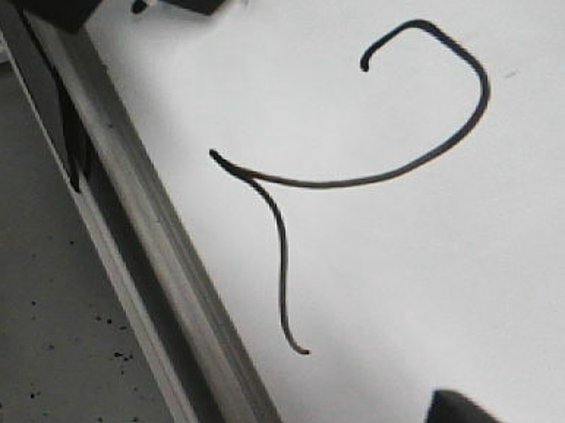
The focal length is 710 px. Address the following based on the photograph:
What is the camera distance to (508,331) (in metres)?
0.21

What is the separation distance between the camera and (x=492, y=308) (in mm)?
213

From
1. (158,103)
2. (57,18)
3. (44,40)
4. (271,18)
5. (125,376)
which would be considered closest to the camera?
(57,18)

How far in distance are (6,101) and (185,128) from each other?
107.2cm

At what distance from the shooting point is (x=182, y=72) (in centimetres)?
27.4

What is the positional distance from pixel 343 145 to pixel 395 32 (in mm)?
38

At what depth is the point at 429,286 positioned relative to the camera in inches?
8.75

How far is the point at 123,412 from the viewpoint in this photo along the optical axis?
1.05 meters

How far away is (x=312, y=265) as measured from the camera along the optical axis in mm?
242

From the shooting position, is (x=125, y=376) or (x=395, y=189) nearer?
(x=395, y=189)

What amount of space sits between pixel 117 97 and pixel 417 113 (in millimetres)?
128

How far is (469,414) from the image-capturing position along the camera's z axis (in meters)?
0.10

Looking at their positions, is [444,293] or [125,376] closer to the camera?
[444,293]

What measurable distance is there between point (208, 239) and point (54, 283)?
0.93m

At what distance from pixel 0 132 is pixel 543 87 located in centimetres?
115.0

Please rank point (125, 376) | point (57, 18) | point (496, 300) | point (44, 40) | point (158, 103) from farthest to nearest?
point (125, 376) > point (44, 40) > point (158, 103) > point (496, 300) > point (57, 18)

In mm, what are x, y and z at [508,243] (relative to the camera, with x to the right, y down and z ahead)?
(64, 9, 212)

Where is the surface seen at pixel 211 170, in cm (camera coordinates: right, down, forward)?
(-2.6, -1.5, 26.5)

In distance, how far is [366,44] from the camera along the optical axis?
9.33 inches

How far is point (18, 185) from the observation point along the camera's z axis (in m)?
1.18

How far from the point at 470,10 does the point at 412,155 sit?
0.04 metres

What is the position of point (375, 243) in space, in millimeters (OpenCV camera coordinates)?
(30, 10, 232)

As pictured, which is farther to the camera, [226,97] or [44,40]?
[44,40]
